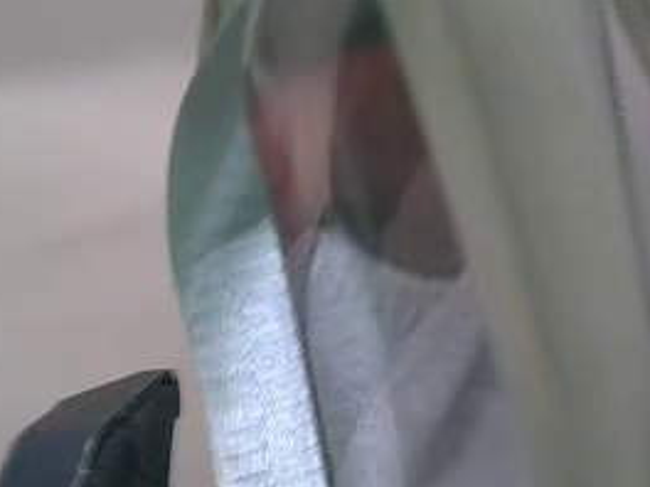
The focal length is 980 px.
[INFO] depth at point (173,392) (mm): 106
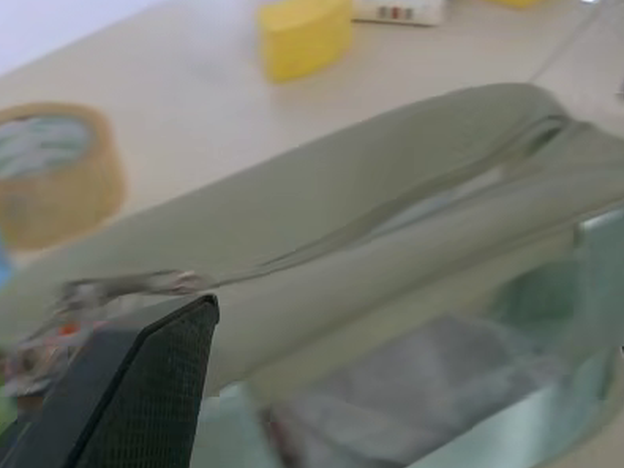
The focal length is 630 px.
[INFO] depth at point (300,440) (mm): 193
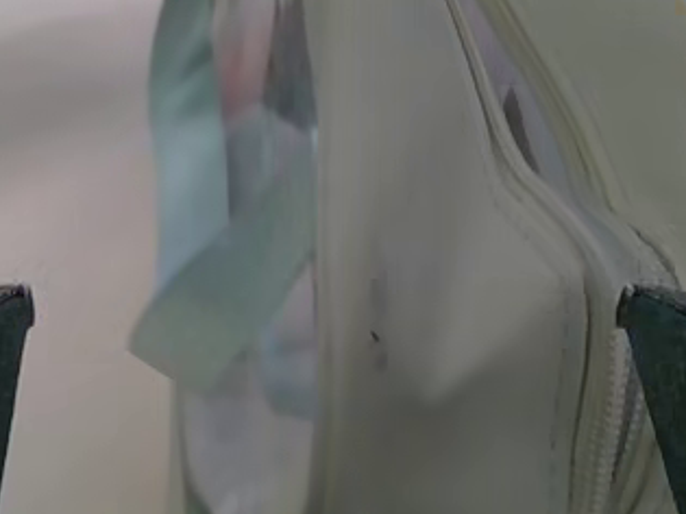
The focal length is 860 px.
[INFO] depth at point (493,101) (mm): 124
